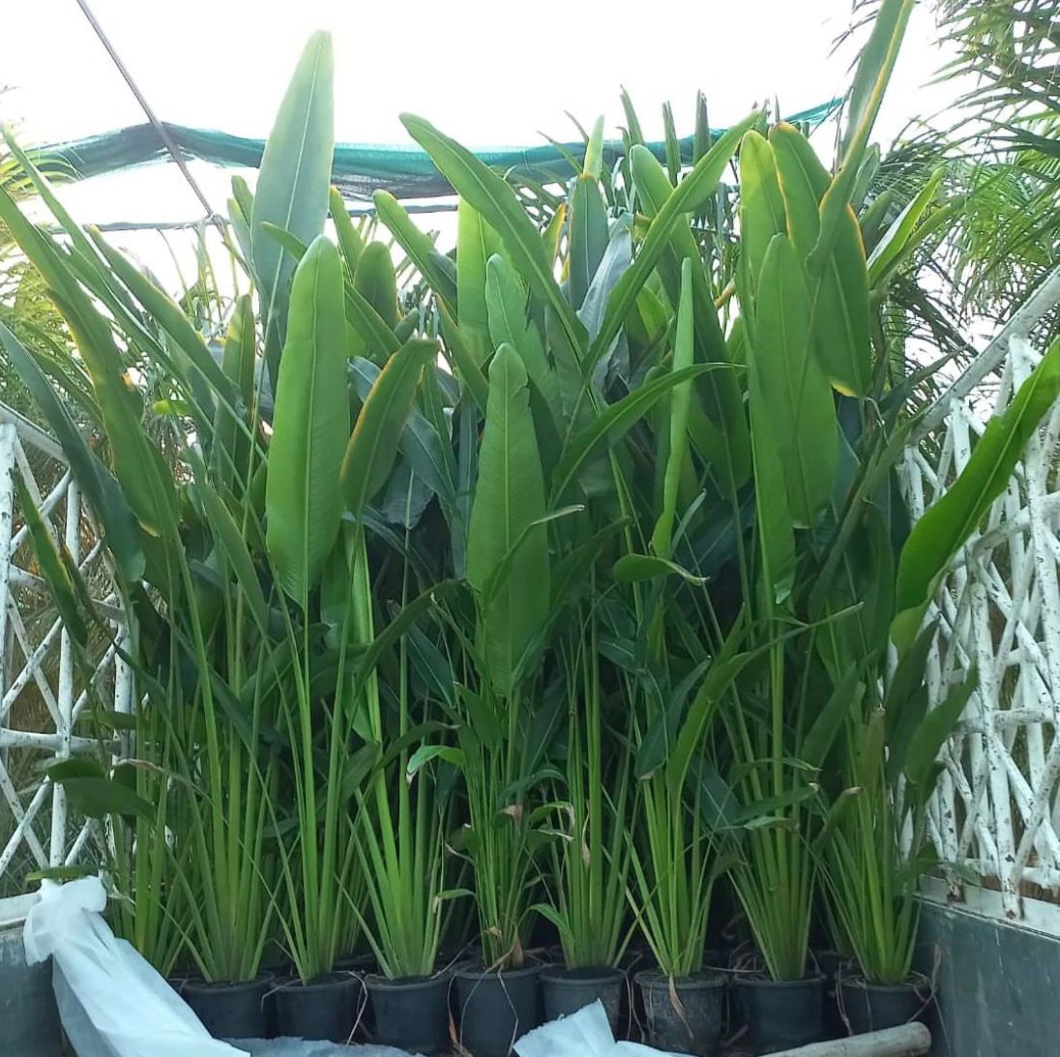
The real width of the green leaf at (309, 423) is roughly 0.5 ft.
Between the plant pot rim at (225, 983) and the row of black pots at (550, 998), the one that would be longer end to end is the row of black pots.
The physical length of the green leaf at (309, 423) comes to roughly 2.5 ft.
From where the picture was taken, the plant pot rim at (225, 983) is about 10.4 ft away.
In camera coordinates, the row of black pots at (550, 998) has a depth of 10.3 ft.
